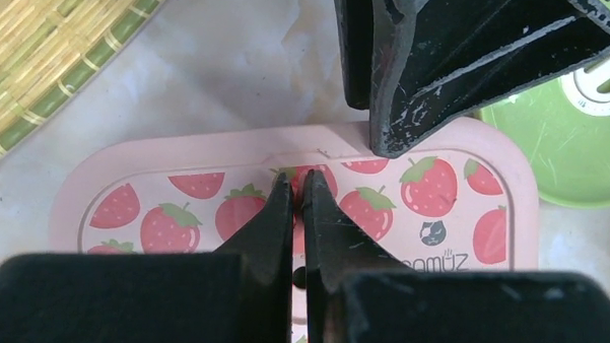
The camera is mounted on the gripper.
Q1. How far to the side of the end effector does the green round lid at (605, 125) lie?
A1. About 14.8cm to the right, I think.

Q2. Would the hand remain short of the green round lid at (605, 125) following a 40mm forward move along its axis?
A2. yes

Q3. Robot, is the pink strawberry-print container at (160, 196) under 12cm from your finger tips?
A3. yes

